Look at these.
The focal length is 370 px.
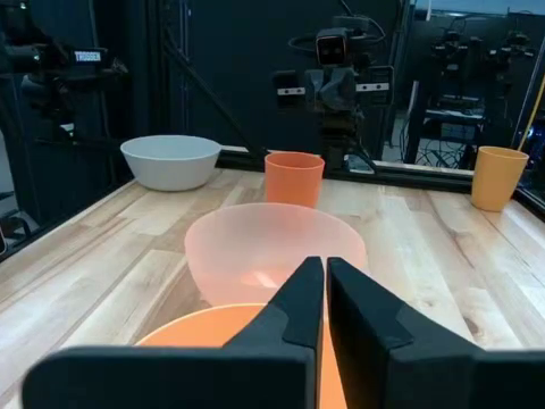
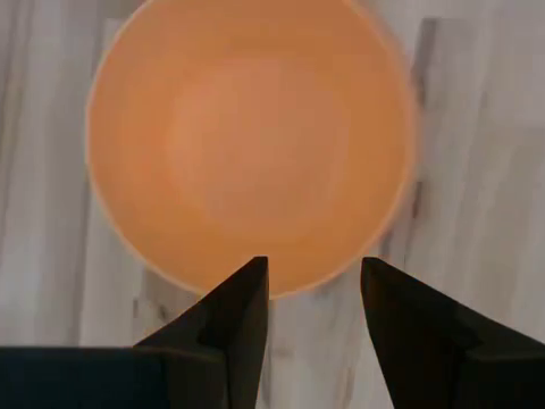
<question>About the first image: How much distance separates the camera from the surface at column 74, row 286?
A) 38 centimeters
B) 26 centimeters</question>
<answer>A) 38 centimeters</answer>
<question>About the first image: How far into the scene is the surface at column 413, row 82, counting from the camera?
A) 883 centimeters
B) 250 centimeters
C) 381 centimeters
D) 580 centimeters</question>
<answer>B) 250 centimeters</answer>
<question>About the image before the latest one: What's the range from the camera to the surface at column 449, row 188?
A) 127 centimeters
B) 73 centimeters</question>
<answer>B) 73 centimeters</answer>
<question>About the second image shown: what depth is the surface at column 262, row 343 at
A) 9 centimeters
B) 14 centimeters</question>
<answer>A) 9 centimeters</answer>
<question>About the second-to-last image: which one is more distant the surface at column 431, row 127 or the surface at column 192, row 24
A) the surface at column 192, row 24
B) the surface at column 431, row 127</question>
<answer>B) the surface at column 431, row 127</answer>
